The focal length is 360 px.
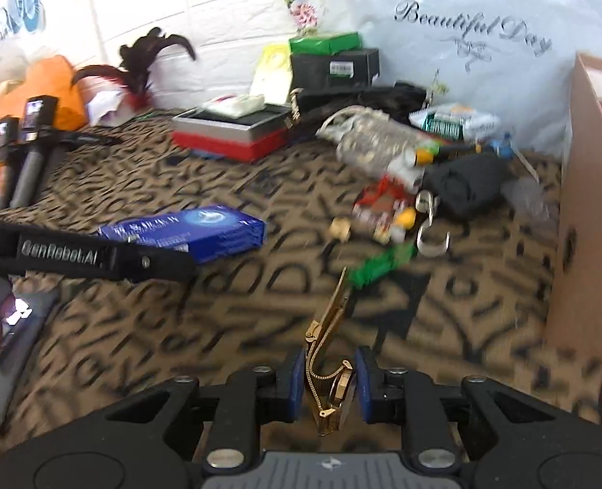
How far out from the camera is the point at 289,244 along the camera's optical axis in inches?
10.66

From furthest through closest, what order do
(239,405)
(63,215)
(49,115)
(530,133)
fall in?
(49,115), (63,215), (530,133), (239,405)

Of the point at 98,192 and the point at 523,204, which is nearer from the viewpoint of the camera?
the point at 523,204

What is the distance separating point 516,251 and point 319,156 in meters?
0.219

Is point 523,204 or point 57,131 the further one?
point 57,131

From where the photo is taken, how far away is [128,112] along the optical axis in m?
0.632

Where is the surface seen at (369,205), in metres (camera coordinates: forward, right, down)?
(0.284, 0.055, -0.032)

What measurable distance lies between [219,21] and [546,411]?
1.995ft

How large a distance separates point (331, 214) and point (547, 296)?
17.4 cm

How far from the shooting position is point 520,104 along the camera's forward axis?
0.314 meters

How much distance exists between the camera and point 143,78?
0.588 meters

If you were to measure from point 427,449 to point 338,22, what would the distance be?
18.11 inches

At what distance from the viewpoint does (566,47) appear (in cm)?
24.3

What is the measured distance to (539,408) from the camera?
0.204 ft

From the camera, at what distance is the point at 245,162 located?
38.3cm

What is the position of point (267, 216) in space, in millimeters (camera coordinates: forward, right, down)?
(302, -28, -24)

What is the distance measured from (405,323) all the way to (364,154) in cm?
16.8

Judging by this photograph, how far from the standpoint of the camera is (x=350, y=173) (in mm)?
327

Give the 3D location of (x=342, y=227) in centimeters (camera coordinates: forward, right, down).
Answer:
(26.8, 3.1, -1.3)

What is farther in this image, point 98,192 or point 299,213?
point 98,192

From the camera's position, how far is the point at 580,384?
138 millimetres

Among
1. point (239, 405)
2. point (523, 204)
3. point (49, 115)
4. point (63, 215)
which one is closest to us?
point (239, 405)

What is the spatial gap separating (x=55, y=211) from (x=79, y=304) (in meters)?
0.234
